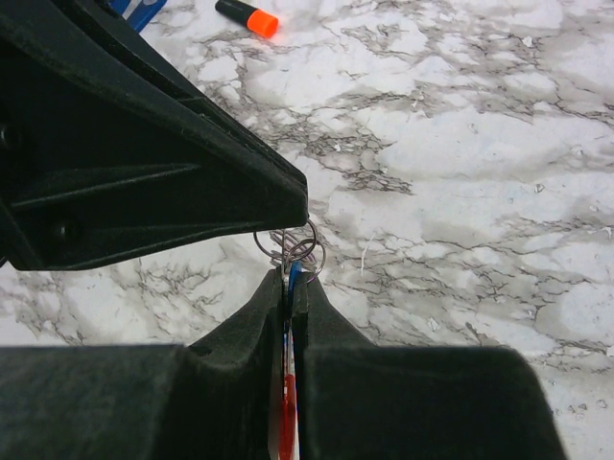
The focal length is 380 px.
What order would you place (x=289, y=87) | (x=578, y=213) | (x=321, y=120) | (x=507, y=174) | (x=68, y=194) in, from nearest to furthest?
(x=68, y=194), (x=578, y=213), (x=507, y=174), (x=321, y=120), (x=289, y=87)

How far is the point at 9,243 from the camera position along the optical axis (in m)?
0.102

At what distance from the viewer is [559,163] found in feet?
1.035

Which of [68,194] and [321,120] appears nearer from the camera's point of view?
[68,194]

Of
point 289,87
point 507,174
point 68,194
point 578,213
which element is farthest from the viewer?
point 289,87

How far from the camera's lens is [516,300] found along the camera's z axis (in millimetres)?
295

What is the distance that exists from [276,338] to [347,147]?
1.034 feet

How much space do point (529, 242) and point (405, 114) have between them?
0.542 feet

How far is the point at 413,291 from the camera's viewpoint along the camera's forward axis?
32.1 centimetres

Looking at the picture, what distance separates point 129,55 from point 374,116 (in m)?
0.313

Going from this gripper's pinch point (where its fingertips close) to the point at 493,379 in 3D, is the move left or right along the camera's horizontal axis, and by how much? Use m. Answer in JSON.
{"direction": "right", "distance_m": 0.023}

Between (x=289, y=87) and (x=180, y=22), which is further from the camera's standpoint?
(x=180, y=22)

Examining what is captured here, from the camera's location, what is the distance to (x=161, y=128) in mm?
98

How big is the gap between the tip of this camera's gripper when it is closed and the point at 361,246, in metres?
0.205

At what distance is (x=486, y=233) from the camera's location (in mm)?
317

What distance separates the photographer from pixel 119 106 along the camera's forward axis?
9.0 cm

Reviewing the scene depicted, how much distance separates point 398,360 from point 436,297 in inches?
11.80

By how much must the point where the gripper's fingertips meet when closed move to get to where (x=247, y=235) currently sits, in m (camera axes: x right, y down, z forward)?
(-0.056, -0.015, 0.237)

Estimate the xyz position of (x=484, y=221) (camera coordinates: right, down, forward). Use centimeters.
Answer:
(15.0, -0.8, 32.0)

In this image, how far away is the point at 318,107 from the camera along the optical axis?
0.406 meters

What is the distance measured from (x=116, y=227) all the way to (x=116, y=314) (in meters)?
0.338

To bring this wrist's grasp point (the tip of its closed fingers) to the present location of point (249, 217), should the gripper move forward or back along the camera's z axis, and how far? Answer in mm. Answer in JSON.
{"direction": "back", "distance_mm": 31}

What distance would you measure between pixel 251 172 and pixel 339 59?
1.174 feet

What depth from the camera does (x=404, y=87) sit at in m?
0.382

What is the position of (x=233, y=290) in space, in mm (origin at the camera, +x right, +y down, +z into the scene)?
(-74, 58, 373)

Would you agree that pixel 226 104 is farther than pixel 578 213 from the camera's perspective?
Yes

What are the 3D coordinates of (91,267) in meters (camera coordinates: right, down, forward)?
(-0.064, 0.011, 0.111)
